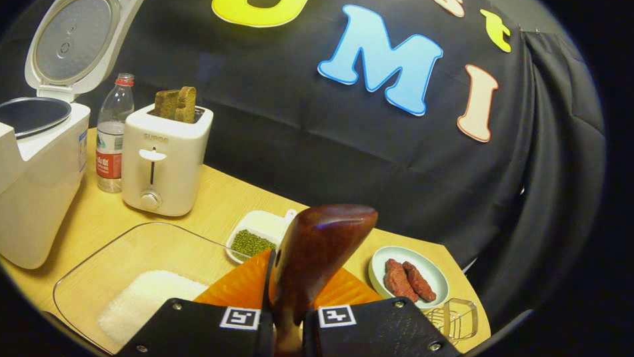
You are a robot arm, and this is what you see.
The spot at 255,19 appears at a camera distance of 396mm.
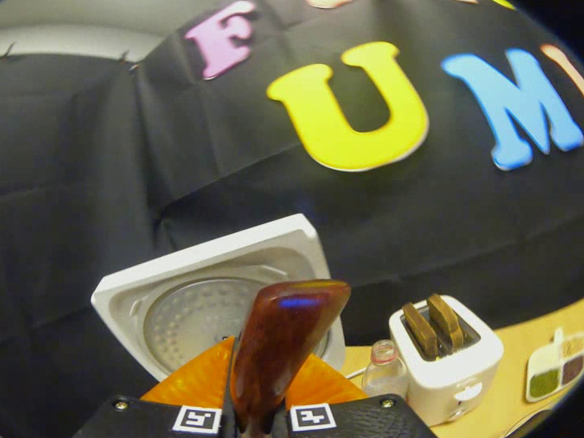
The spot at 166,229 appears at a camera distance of 747mm.
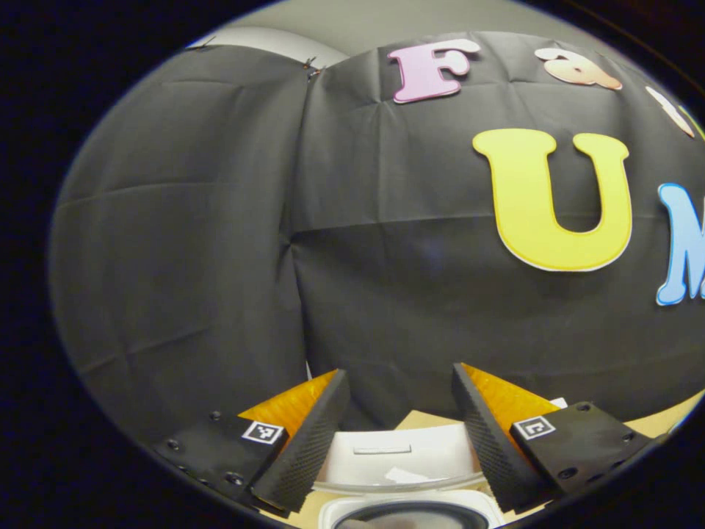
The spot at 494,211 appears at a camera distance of 391mm.
